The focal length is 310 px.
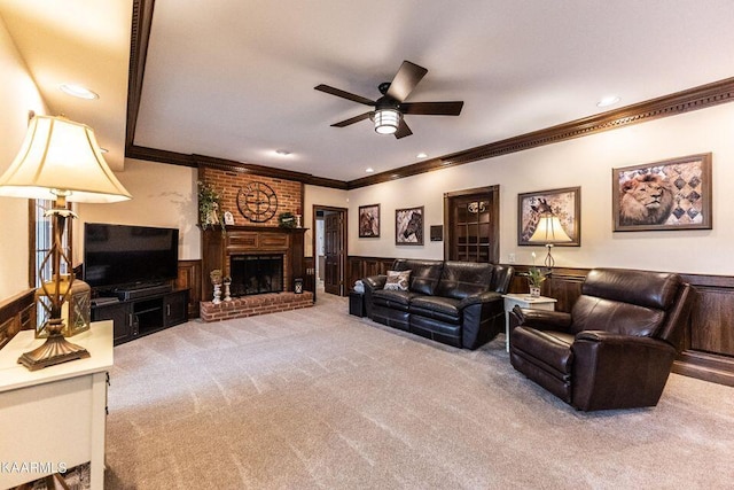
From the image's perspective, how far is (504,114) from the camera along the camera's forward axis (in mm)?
3549

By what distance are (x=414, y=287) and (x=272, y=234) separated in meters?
2.87

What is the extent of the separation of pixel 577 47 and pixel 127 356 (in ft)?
16.6

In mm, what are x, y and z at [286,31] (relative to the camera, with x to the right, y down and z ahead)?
(-556, -1468, 2146)

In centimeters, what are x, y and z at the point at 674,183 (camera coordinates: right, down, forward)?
(310, -62, 314)

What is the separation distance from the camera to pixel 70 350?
4.16ft

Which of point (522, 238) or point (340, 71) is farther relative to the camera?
point (522, 238)

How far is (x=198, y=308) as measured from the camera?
17.0 ft

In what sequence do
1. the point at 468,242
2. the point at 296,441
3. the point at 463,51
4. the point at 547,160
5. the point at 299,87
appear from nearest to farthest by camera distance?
the point at 296,441 → the point at 463,51 → the point at 299,87 → the point at 547,160 → the point at 468,242

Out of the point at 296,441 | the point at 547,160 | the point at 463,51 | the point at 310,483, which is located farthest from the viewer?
the point at 547,160

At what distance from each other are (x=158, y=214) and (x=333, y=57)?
13.2 ft

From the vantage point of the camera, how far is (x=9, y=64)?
179 centimetres

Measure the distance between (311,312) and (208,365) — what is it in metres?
2.44

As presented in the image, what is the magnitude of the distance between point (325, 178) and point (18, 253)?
17.4 feet

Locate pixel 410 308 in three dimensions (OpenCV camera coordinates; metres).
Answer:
(0.59, 0.87, 4.30)

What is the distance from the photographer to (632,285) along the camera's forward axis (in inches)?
111

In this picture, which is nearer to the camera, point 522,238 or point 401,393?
point 401,393

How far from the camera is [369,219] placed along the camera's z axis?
686 centimetres

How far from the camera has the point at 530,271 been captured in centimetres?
375

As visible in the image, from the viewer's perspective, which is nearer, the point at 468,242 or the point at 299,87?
the point at 299,87

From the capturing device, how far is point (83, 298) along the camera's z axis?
168cm

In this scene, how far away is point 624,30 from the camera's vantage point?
2.12m

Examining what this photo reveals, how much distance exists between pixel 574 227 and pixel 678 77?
168 centimetres
